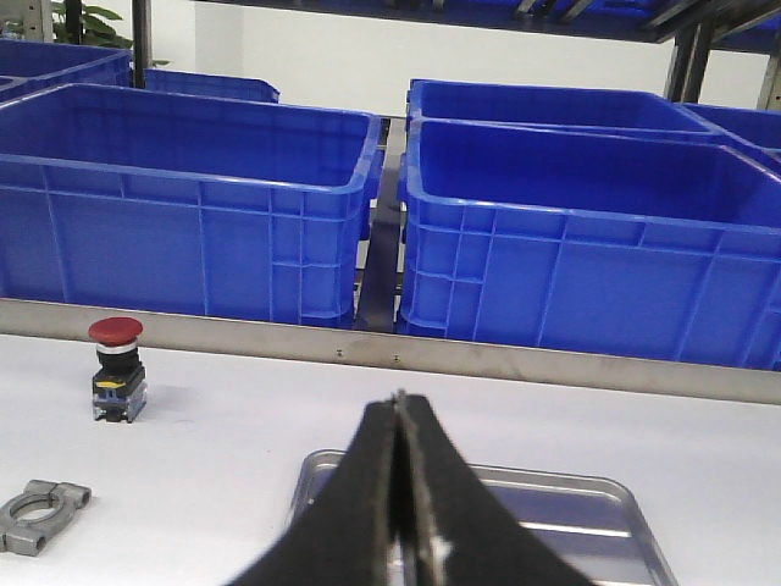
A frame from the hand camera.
To face the tray at (587,518) head-on, the hand should translate 130 mm right and 223 mm down.
The forward distance from the fingertips along the tool axis to the tray at (587,518) is 228 mm.
